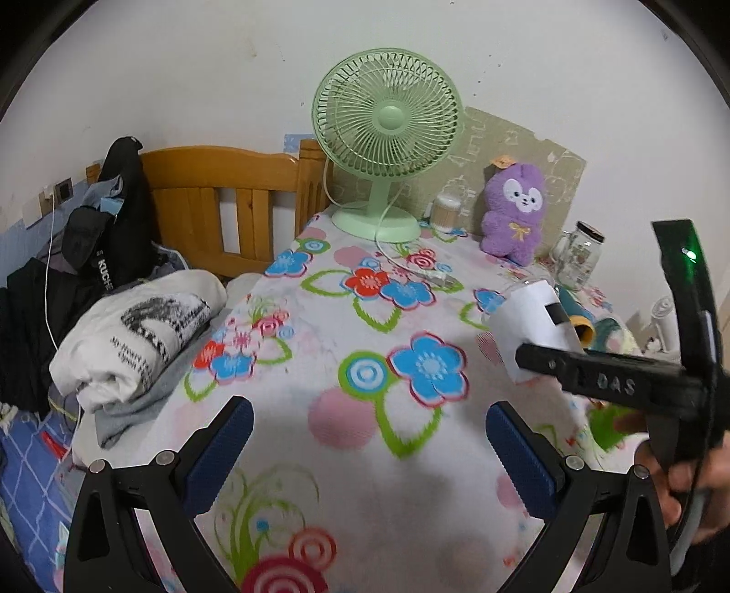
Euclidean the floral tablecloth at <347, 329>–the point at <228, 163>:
0.533m.
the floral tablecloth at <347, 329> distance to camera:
0.294m.
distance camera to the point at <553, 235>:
0.557m.
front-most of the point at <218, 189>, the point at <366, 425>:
The point at <366, 425>.
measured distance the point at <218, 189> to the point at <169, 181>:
0.168m.
